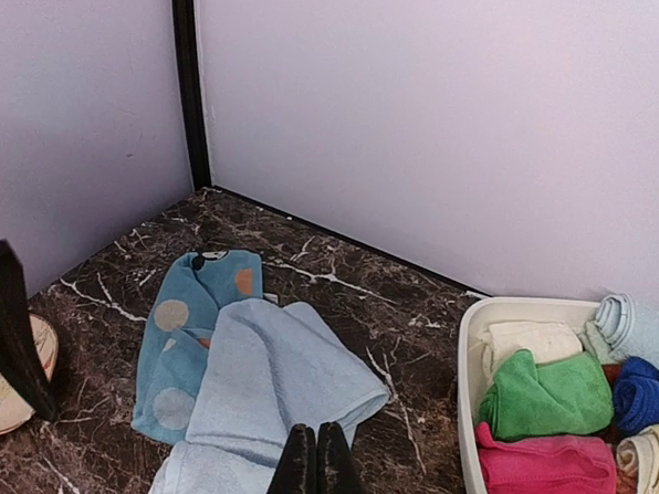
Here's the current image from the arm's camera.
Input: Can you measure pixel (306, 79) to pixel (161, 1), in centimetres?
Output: ~31.7 cm
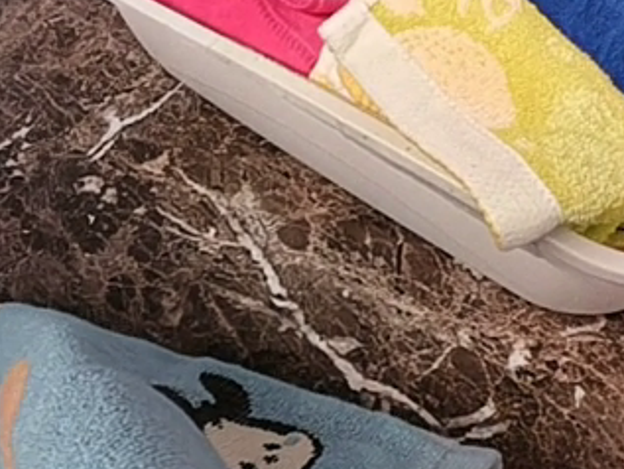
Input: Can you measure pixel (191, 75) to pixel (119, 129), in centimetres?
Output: ~5.5 cm
